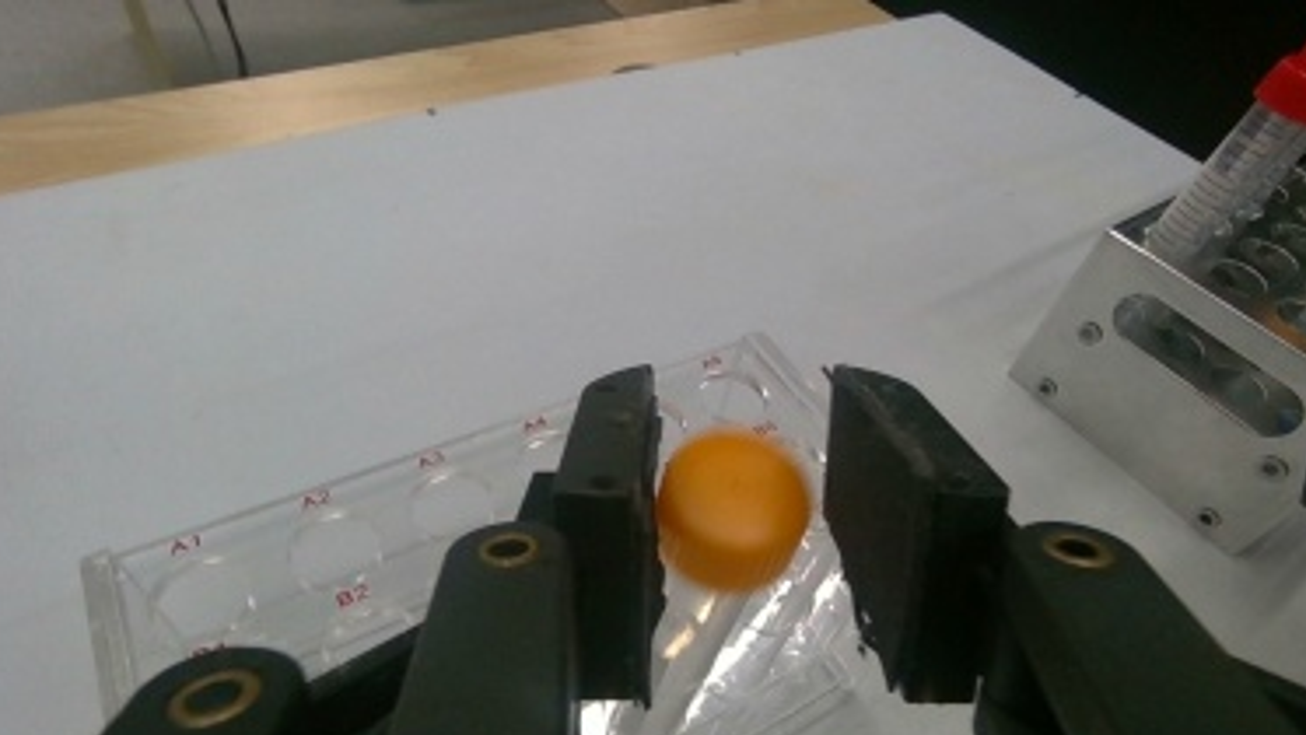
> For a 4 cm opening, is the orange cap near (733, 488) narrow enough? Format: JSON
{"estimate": true}
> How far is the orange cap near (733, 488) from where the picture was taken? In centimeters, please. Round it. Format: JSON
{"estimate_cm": 9}
